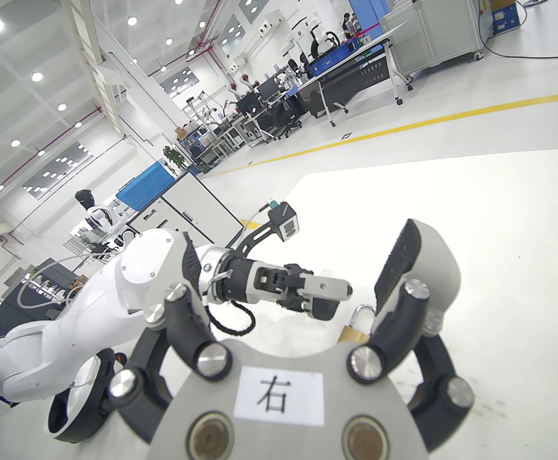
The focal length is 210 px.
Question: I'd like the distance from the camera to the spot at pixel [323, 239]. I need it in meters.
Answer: Looks like 0.475 m.

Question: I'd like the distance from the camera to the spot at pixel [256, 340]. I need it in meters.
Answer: Looks like 0.396 m.

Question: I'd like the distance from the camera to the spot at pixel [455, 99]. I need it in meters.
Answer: Looks like 1.816 m.

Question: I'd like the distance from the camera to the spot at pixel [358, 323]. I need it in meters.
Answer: Looks like 0.303 m.

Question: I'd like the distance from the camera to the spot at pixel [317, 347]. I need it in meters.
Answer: Looks like 0.315 m.

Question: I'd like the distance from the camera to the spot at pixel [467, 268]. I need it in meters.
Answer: Looks like 0.266 m.

